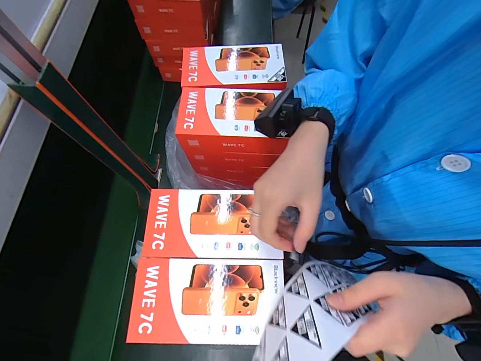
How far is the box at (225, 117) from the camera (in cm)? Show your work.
Edges: (176, 134), (287, 139)
Real span ≈ 19.0 cm
Span in pixels = sqrt((287 - 176)^2 + (139 - 134)^2) = 111 px
Focal length ≈ 240 px
Distance from the camera = focal length * real span / span in pixels = 240 * 19.0 / 111 = 41.1 cm
